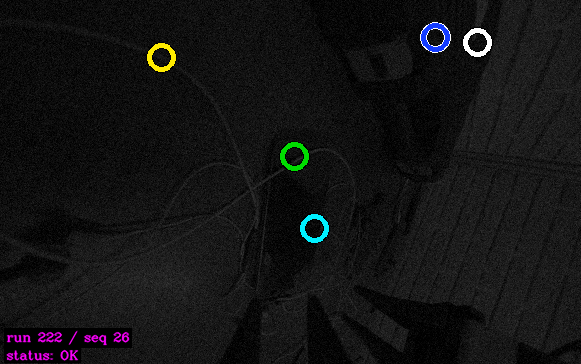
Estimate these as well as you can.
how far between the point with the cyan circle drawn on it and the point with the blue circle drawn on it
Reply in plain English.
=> That's roughly 183mm.
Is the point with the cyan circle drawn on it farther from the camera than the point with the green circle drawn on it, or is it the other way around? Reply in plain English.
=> I'd go with the point with the cyan circle drawn on it.
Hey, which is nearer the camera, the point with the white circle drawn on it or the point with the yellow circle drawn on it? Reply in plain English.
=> It's the point with the yellow circle drawn on it.
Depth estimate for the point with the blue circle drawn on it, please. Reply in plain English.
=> About 151mm.
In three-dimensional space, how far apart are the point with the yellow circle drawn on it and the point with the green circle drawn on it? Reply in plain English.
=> roughly 111mm
